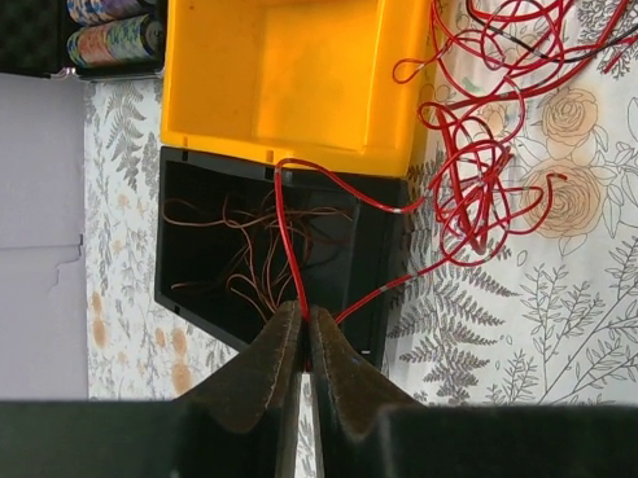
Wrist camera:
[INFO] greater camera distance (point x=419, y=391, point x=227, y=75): point x=227, y=75
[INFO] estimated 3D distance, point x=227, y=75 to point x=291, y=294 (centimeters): 17.1
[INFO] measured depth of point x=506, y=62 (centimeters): 27.2
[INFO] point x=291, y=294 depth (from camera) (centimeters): 38.6
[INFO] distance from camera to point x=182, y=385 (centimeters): 52.4
